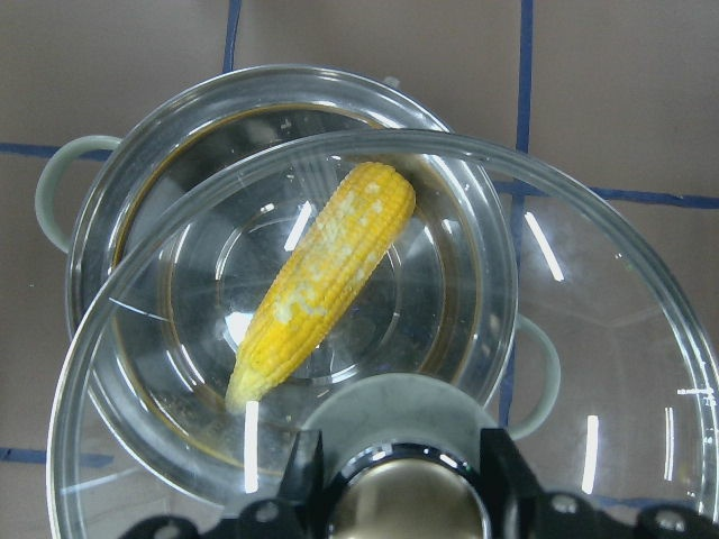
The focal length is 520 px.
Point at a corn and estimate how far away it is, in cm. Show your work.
Location: (321, 282)
Edges: (230, 411), (396, 170)
Apparent span = √((396 − 230)² + (411 − 170)²) = 293 px
True span ≈ 18.0 cm
Depth = focal length × true span / apparent span = 520 × 18.0 / 293 = 31.9 cm
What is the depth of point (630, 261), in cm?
20.6
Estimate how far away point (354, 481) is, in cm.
13.4
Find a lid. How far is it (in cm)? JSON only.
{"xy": [607, 372], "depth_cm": 41.4}
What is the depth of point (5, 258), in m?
0.42
